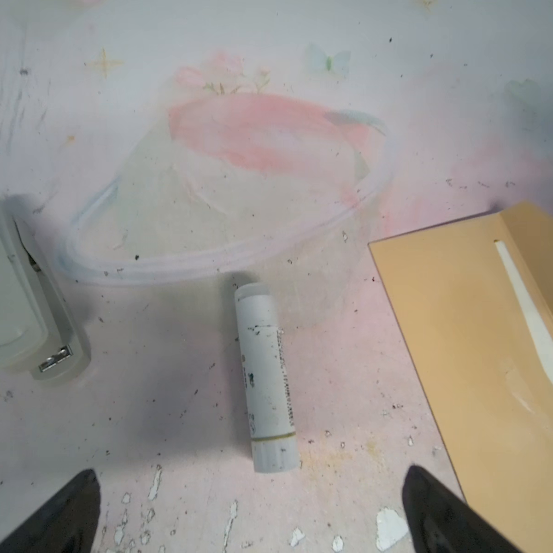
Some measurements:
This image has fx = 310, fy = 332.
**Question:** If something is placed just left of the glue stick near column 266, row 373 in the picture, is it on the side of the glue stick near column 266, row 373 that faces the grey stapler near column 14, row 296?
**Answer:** Yes.

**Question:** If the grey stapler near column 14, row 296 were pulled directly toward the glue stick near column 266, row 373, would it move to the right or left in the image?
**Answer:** Right.

